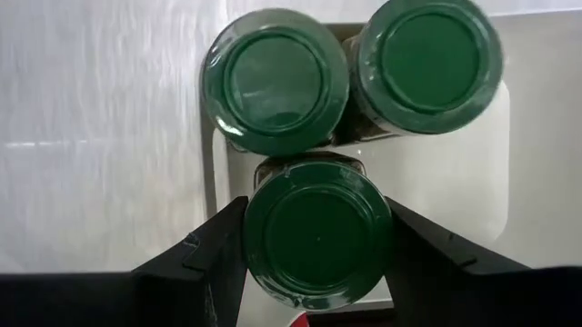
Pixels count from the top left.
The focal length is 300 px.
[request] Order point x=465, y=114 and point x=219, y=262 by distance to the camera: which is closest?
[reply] point x=219, y=262
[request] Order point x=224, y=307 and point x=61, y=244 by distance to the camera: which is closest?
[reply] point x=224, y=307
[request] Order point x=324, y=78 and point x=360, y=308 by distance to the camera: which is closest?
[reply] point x=324, y=78
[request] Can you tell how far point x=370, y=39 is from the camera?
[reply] approximately 8.9 cm
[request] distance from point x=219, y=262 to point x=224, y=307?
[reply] approximately 1.3 cm
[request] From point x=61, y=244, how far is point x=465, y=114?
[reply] approximately 25.9 cm
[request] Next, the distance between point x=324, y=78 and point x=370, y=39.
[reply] approximately 1.9 cm
